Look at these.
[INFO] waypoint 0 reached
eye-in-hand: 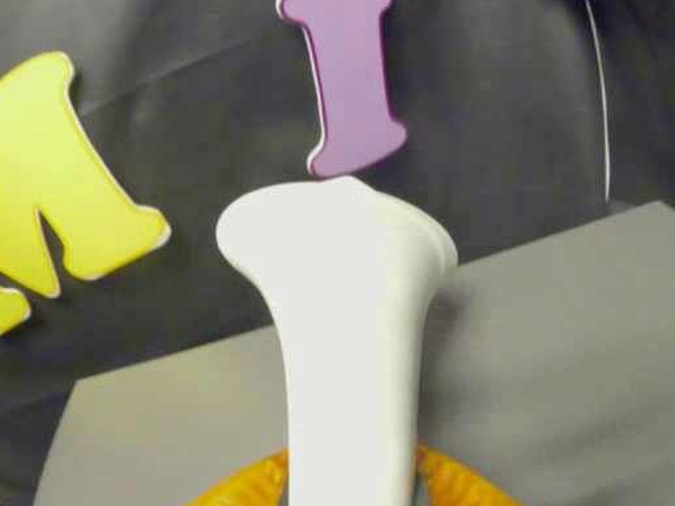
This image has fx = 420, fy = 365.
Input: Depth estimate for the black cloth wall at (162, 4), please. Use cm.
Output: around 36.6 cm
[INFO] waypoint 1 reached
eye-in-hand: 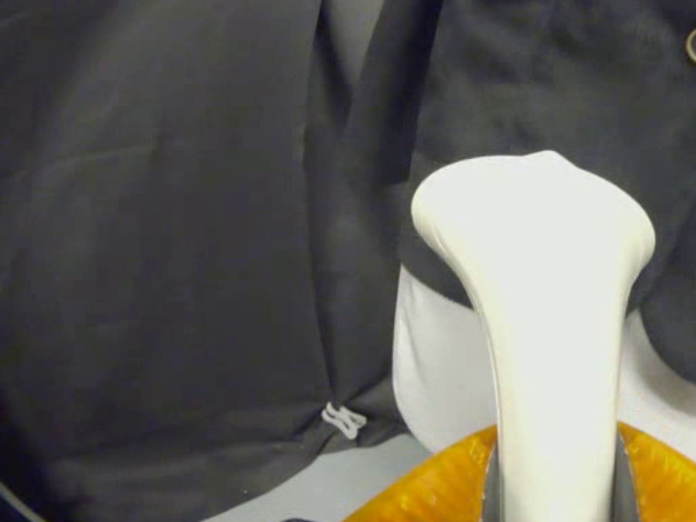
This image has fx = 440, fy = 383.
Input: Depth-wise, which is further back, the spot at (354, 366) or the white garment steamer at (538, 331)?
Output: the spot at (354, 366)
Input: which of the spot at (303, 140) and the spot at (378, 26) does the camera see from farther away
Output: the spot at (303, 140)
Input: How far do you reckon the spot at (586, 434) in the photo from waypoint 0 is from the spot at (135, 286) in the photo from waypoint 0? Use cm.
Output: around 51.5 cm
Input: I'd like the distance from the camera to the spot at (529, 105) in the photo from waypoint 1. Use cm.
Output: around 19.9 cm
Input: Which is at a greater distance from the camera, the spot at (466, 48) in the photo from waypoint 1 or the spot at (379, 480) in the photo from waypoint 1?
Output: the spot at (379, 480) in the photo from waypoint 1
